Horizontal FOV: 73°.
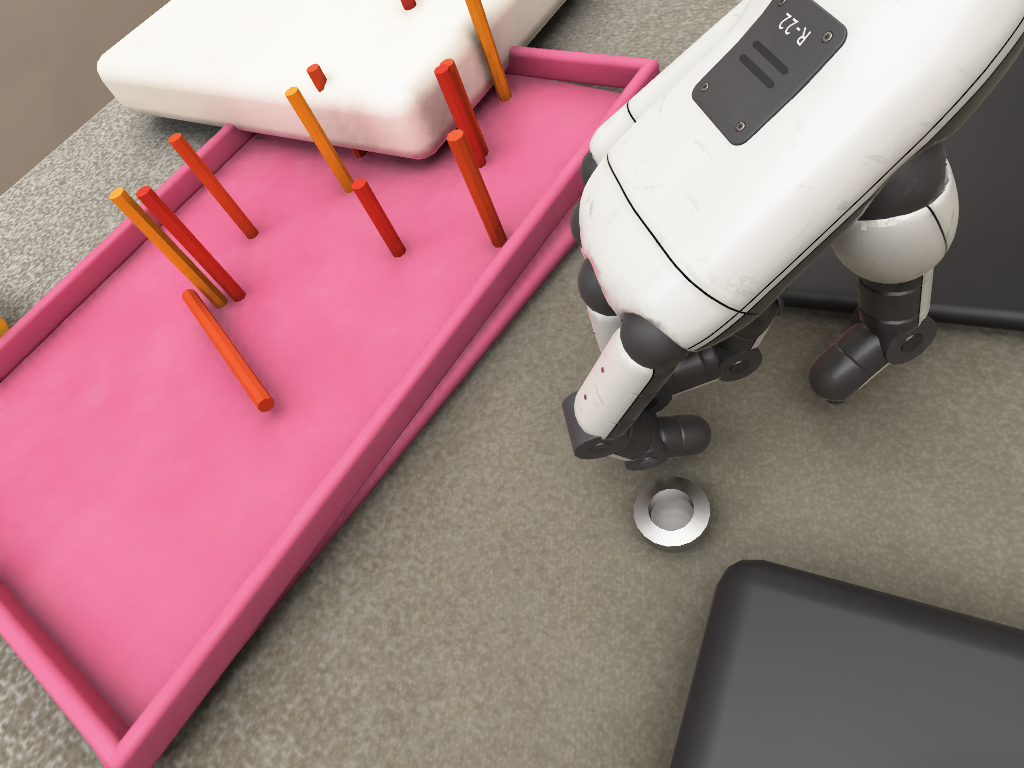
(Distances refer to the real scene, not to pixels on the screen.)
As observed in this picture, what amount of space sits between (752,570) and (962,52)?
0.563ft

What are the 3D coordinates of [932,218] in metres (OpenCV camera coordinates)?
(0.124, -0.049, 0.205)

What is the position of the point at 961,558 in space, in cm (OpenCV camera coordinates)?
(17.9, 7.0, 27.8)

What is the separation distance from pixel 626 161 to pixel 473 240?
22.2 centimetres

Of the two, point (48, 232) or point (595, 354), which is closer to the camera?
point (595, 354)

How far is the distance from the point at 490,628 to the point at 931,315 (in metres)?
0.254

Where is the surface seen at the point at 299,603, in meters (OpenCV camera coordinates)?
(-0.108, 0.111, 0.353)

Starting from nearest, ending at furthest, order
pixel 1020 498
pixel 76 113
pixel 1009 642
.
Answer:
pixel 1009 642 → pixel 1020 498 → pixel 76 113

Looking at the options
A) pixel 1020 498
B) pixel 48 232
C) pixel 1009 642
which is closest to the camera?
pixel 1009 642

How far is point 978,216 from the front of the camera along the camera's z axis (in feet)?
1.147

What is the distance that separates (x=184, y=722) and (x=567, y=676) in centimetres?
17.8

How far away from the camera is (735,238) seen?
0.662ft

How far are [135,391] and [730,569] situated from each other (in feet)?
1.298

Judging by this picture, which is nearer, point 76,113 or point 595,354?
point 595,354

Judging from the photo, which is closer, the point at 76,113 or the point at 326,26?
the point at 326,26

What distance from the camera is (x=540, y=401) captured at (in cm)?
37.9

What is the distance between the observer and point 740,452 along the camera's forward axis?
0.329 m

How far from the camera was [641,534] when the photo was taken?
0.316 meters

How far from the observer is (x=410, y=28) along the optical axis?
502 mm

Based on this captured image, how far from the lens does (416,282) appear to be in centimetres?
44.3

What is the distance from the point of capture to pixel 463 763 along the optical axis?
28.9 centimetres

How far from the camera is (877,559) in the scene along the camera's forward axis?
286 mm

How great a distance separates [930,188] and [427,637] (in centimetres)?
26.6
